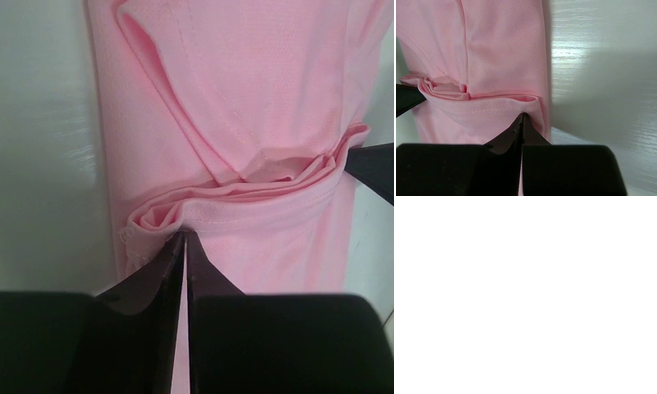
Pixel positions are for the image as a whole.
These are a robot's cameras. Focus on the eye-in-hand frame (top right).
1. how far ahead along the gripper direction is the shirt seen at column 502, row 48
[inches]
1.3in
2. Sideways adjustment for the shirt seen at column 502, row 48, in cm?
left by 1.7cm
